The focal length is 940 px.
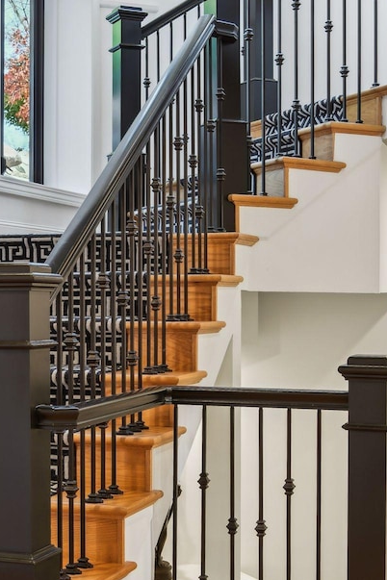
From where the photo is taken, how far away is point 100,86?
6.18 metres

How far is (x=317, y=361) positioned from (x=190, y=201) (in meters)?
1.40

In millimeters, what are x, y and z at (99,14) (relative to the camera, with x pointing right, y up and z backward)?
(-625, 1831, -6220)

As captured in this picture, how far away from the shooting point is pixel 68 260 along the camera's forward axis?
2478 millimetres

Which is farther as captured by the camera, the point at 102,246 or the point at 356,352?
the point at 356,352

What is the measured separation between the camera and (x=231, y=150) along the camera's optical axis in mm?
4148

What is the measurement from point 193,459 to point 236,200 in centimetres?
173

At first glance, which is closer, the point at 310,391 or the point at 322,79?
the point at 310,391

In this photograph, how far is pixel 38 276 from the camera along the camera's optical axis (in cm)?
225

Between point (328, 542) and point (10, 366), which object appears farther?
point (328, 542)

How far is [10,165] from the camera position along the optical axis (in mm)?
5615

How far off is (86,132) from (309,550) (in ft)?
9.71

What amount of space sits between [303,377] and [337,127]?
5.76 ft

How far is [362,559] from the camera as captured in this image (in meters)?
2.61

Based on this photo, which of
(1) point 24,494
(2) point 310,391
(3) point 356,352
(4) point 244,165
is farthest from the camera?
(3) point 356,352

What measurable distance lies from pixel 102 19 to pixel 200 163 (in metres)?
2.36

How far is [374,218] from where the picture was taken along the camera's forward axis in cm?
442

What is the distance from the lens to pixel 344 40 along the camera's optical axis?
4343mm

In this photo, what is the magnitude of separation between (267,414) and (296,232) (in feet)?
5.57

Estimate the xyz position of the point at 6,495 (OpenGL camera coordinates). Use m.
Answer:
(-0.45, -0.50, -2.24)

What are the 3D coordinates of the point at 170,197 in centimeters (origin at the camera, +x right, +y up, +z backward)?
(-8, 33, -337)

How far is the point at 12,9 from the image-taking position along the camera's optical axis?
5699 mm

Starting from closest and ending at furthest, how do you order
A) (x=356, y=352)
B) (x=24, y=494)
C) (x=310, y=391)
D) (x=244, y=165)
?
(x=24, y=494), (x=310, y=391), (x=244, y=165), (x=356, y=352)
